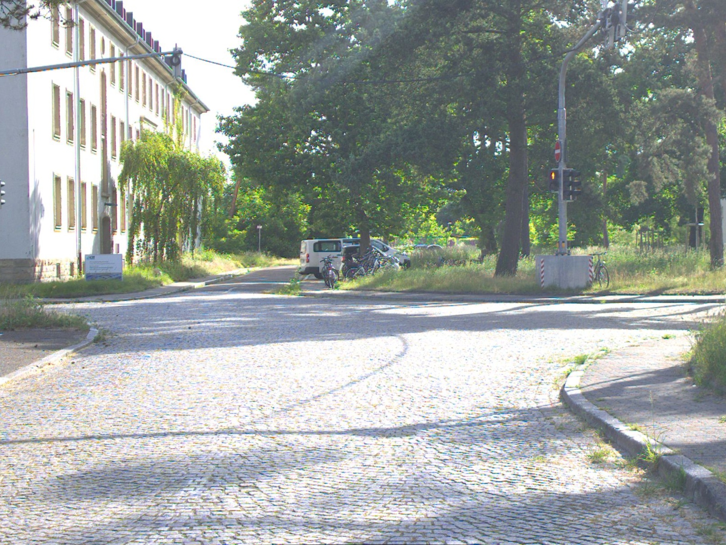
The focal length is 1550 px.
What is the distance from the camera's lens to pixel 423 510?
8.90m

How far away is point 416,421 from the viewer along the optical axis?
43.6 ft

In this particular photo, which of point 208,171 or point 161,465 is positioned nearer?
point 161,465

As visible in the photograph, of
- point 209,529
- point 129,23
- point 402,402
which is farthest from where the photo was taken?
point 129,23

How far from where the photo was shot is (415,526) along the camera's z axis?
8.35 m

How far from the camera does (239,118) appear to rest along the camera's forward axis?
6278cm

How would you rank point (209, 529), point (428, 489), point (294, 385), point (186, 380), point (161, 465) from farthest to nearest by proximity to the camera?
point (186, 380) → point (294, 385) → point (161, 465) → point (428, 489) → point (209, 529)

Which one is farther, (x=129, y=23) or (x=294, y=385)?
(x=129, y=23)

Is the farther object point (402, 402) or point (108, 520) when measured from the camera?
point (402, 402)

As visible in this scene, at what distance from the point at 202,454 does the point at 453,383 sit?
6.07 m

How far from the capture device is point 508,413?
14.2m

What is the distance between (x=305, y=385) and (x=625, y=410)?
402 cm

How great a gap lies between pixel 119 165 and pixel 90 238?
919 centimetres

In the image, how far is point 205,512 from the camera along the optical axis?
880 centimetres

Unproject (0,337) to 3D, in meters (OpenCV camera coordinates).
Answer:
(-5.68, 1.02, 24.35)

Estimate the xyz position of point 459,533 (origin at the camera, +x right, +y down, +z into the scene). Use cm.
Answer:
(52, 138, 828)

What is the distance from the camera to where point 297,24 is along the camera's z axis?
6349 centimetres

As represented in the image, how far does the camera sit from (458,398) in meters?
15.4

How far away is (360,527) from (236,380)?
8.88 meters

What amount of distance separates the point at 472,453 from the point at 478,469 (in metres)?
0.66

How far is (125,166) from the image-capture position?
73528mm

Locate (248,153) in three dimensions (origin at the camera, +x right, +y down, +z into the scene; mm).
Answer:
(-4663, -4834, 63425)

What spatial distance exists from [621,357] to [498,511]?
11388 millimetres
